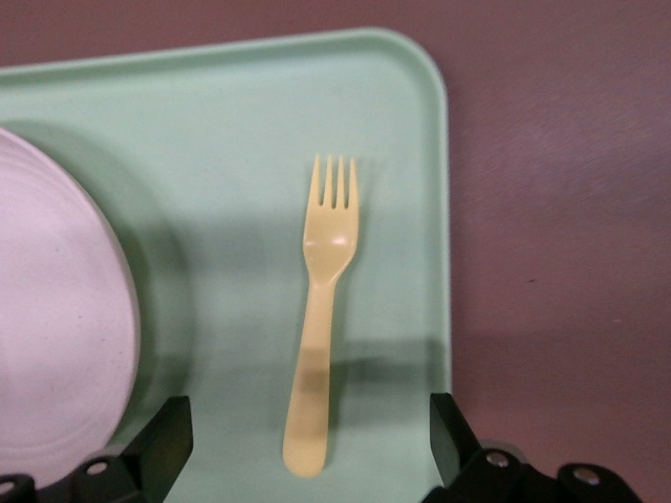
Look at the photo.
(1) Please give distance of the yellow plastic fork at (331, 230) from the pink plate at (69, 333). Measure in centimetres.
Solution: 15.3cm
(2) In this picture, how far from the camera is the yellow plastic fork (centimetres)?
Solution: 18.7cm
